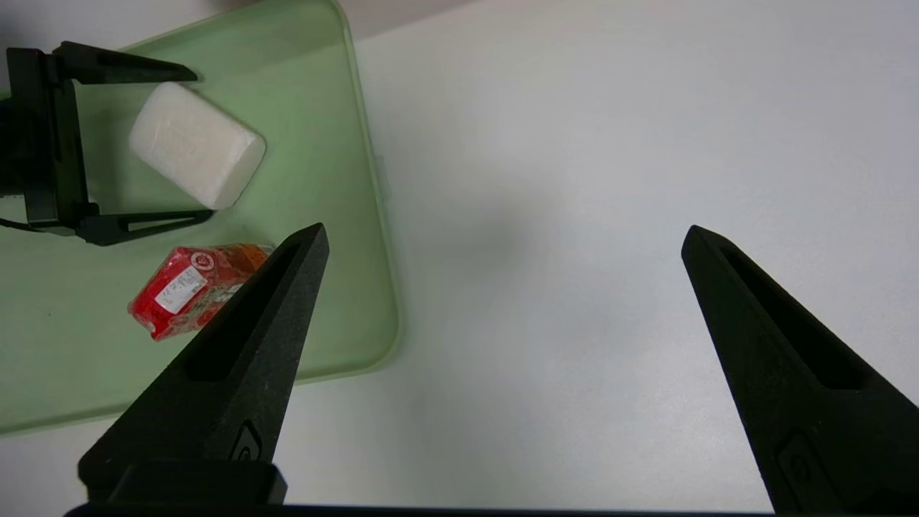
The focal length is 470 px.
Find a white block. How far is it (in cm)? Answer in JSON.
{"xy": [199, 148], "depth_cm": 31.5}
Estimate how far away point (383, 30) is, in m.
0.325
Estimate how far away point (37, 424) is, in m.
0.363
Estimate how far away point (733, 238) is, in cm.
27.7
